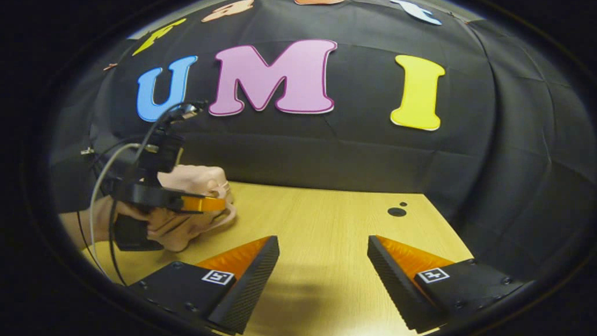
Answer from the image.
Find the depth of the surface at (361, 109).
43.2 centimeters

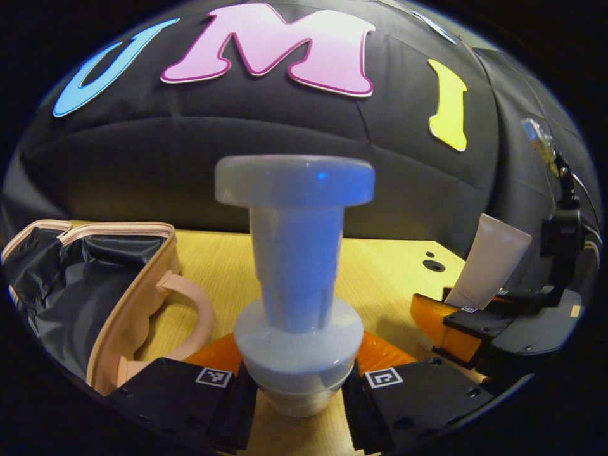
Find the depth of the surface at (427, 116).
30.8 centimeters

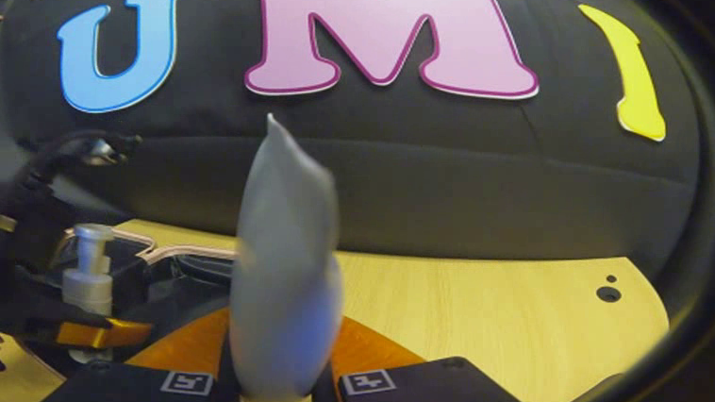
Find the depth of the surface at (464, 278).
39.6 centimeters

